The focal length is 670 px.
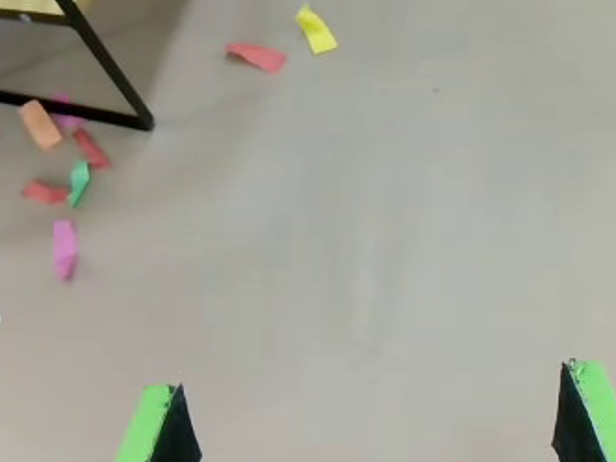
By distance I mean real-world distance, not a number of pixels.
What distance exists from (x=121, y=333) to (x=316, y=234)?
0.529 feet

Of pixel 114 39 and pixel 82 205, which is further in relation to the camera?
pixel 114 39

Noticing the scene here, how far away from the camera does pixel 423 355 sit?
1.490ft

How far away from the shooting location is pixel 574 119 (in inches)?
19.32

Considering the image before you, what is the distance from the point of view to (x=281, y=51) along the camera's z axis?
535mm

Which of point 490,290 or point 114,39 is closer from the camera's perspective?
point 490,290

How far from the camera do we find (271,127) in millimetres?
516

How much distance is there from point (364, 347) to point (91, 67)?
1.084 feet

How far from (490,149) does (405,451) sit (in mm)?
229

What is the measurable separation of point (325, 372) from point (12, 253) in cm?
26.8

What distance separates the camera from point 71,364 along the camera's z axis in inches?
18.89

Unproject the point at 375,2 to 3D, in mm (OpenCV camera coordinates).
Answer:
(56, -190, 539)

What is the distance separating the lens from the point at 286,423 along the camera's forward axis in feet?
1.480

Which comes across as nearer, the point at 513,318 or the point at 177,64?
the point at 513,318

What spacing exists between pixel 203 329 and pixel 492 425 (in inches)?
8.40

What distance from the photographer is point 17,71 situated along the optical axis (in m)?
0.563

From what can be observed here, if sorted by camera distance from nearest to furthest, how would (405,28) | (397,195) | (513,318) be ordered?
(513,318) → (397,195) → (405,28)

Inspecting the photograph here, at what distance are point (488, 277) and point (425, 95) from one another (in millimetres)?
150

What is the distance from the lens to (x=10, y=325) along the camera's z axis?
19.43 inches

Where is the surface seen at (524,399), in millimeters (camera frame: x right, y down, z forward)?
(147, 117, 438)

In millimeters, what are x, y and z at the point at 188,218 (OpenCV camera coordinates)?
(-90, -9, 502)

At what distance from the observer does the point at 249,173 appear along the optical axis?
0.507 m

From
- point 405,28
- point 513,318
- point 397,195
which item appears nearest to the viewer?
point 513,318
